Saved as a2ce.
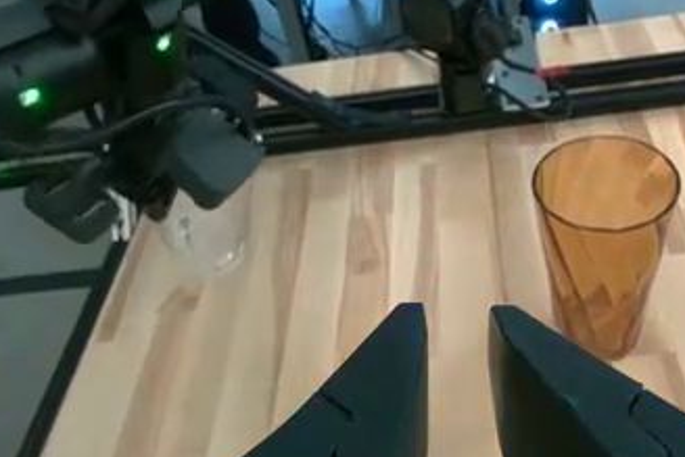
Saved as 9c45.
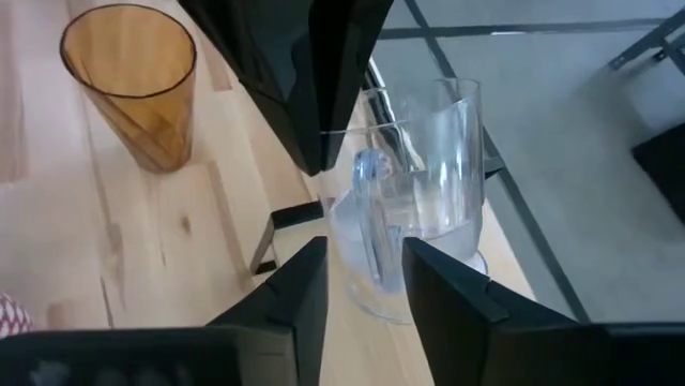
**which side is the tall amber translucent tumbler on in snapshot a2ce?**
right

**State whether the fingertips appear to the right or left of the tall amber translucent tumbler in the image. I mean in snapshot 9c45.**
right

